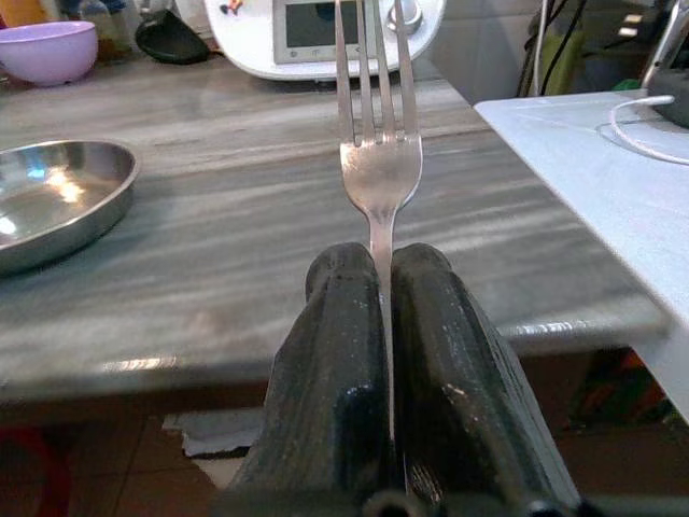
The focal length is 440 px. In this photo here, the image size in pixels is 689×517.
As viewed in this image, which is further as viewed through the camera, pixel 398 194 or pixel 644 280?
pixel 644 280

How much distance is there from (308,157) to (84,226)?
177 millimetres

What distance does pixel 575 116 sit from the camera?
418 mm

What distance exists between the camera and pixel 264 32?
493 millimetres

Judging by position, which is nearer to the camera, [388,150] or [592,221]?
[388,150]

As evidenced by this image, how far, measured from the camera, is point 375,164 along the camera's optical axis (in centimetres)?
12.1

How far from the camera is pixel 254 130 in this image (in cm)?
43.2

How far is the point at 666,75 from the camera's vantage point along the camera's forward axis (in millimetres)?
407

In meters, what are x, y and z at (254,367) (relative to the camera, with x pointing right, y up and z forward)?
(-0.038, -0.050, 0.189)

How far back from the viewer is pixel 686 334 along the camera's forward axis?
18.8cm

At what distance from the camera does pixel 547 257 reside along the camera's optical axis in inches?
9.14

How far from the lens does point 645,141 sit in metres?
0.360

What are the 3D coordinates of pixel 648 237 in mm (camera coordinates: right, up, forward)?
(174, 8, 248)

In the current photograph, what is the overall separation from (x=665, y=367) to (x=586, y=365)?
0.033 metres

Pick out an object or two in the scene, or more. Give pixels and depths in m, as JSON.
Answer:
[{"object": "slim silver metal fork", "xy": [379, 139], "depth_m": 0.129}]

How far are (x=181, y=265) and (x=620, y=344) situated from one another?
22.4 centimetres

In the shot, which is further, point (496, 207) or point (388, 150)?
point (496, 207)

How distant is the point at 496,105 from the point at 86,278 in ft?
1.360
